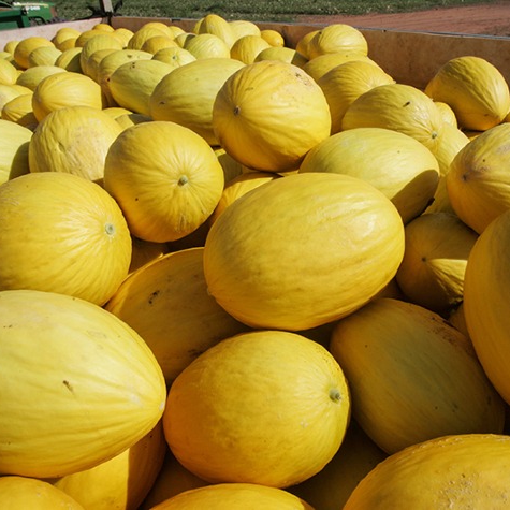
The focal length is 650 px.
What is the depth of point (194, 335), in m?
0.738
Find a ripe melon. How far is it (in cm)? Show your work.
Pixel: (303, 251)
Edges: (206, 279), (402, 221)
Size in the image = sqrt((402 - 206)^2 + (279 - 221)^2) = 204 px
True size: about 21.0 cm
Depth = focal length * true size / size in the image = 650 * 21.0 / 204 = 66.9 cm
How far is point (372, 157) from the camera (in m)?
0.841
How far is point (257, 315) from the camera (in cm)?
67.6
